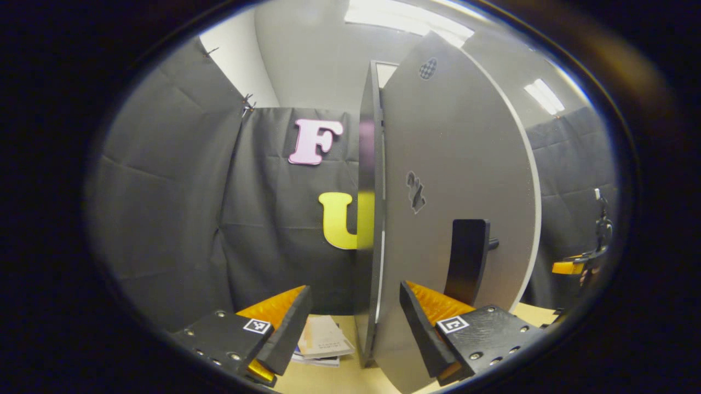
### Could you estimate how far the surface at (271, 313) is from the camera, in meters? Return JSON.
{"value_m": 0.081}

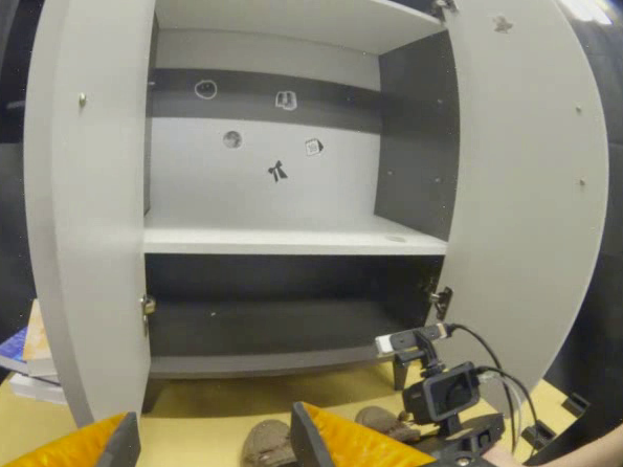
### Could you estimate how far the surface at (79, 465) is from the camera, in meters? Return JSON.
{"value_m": 0.068}

